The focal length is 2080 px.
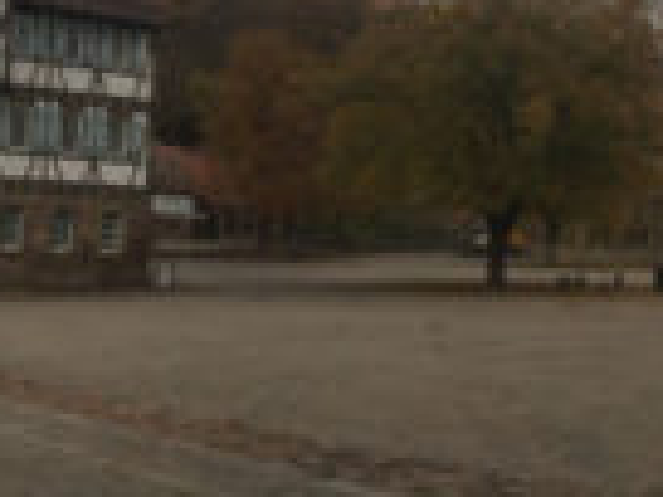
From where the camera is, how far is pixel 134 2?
4750 cm

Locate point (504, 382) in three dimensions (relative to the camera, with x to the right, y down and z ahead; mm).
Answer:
(1752, 1467, 23608)

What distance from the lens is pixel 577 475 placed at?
16397mm

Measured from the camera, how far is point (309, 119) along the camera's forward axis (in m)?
65.2

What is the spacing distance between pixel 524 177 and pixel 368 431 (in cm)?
2873

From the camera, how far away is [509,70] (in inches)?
1873

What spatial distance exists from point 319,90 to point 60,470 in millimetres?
33872

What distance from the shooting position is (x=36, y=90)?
1789 inches

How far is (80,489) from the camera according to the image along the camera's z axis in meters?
14.8

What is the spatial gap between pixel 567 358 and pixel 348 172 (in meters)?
21.8

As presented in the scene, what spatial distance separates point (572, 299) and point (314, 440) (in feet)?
96.2

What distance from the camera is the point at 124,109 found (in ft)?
157

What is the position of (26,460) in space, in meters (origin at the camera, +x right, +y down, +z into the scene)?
(-2.48, 1.67, 16.27)

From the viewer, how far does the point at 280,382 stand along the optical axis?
76.4 feet

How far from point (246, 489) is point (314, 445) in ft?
8.81

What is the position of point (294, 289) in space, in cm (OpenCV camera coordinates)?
(-115, 96, 4959)

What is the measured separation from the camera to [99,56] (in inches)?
1852
